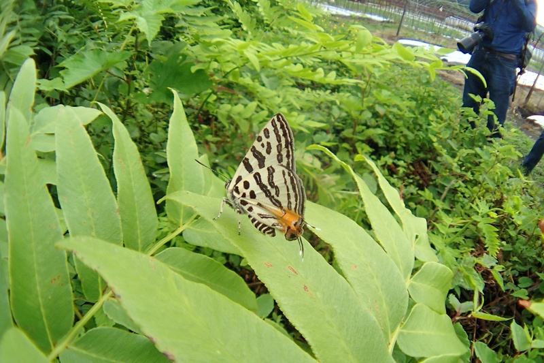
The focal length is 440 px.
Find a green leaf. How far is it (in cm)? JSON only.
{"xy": [183, 308], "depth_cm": 11.6}
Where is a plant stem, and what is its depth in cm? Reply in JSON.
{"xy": [78, 327], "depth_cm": 12.9}
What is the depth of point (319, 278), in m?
0.148
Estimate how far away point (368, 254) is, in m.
0.169
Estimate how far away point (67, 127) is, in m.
0.151
